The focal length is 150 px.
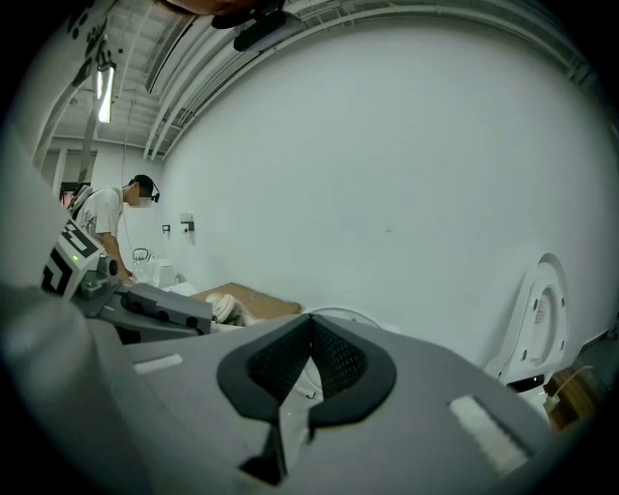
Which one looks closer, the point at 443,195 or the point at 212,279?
the point at 443,195

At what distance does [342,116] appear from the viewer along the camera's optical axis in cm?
52.2

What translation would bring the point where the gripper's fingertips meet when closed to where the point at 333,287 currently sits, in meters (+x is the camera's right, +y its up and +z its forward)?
(0.092, -0.138, 0.514)

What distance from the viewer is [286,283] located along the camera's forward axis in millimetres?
732

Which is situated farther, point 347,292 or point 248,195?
point 248,195

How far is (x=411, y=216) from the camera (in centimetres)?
46.3

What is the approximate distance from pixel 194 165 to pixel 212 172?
0.49 meters

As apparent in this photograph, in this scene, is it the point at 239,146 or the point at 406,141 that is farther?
the point at 239,146

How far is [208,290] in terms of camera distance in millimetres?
763

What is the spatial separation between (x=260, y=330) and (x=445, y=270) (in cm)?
61.5

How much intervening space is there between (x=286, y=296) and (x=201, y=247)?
99.0 cm

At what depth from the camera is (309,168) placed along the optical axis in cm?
61.6

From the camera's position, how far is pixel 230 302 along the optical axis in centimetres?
51.5

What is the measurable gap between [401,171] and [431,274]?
1.296ft

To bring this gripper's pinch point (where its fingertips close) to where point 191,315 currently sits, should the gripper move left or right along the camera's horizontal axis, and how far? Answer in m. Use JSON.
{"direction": "left", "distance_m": 0.115}

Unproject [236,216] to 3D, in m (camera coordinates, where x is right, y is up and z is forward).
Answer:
(-0.497, 0.182, 0.860)

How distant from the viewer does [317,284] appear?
0.65 metres

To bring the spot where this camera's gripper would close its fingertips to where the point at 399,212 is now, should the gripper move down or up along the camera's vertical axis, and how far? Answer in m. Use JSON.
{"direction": "up", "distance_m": 0.171}

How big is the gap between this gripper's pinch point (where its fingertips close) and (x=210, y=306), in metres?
0.12

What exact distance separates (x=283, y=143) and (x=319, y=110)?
246 mm

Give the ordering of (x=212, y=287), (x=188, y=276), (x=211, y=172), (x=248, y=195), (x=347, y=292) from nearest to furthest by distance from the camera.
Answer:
(x=347, y=292)
(x=248, y=195)
(x=211, y=172)
(x=212, y=287)
(x=188, y=276)

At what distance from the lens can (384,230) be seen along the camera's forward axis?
1.678ft

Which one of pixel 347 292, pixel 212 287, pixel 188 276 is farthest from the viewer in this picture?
pixel 188 276

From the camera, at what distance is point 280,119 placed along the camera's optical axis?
2.155 feet

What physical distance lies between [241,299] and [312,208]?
613 millimetres

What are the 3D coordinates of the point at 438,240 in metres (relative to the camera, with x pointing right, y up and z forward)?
(0.445, 0.014, 0.425)

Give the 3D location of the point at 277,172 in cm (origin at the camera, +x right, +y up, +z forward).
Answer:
(-19.0, 37.2, 69.6)
